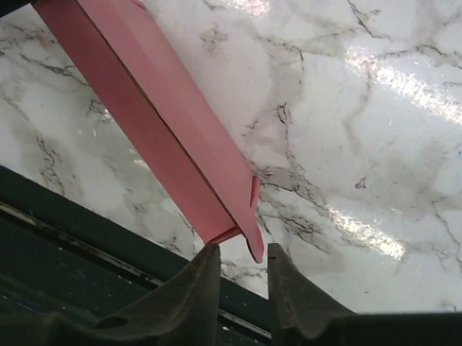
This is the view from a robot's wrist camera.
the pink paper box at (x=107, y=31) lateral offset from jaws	left: 2 inches
